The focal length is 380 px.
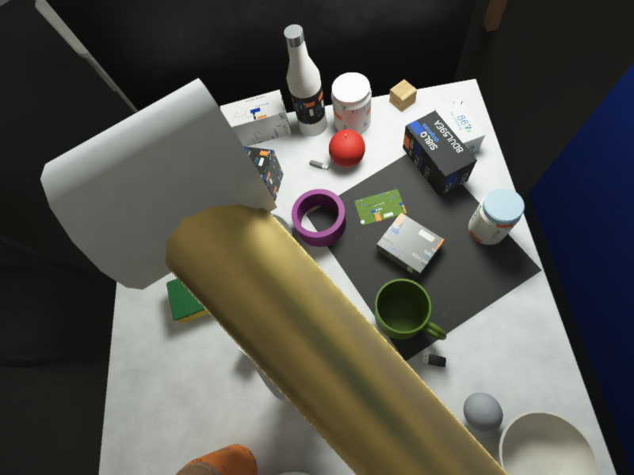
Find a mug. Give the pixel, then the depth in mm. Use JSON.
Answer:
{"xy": [405, 310], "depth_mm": 638}

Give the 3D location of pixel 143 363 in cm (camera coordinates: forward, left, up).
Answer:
(66.8, 30.6, -22.3)

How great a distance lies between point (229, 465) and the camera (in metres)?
0.492

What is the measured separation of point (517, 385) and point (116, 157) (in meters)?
0.621

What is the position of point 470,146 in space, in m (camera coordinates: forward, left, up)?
(0.711, -0.288, 0.172)

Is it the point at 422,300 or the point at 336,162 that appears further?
the point at 336,162

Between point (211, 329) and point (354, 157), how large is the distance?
0.411m

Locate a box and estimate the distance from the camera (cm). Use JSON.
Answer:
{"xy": [437, 153], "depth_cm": 66.3}

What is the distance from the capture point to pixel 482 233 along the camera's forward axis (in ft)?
2.070

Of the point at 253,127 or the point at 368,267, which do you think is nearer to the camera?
the point at 368,267

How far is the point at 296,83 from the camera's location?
667 millimetres

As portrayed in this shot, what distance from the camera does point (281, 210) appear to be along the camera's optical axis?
2.443 feet

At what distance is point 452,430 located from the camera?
9.60 inches

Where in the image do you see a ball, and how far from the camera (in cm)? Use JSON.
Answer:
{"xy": [483, 412], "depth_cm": 52.7}

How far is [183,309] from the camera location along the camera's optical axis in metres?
0.659

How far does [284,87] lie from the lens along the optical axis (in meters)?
0.925

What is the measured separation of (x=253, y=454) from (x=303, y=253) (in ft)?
1.561

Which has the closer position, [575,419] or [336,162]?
[575,419]

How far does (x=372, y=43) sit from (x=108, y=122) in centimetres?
144.0

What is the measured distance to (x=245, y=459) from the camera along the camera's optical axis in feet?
1.799
